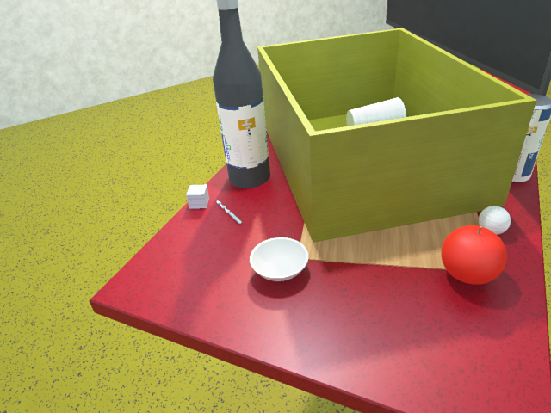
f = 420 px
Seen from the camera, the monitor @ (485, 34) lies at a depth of 792 millimetres.
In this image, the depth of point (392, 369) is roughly 442 millimetres.
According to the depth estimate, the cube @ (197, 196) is 686 millimetres from the camera.
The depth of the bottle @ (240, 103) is 648 millimetres.
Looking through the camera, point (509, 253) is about 566 millimetres away.
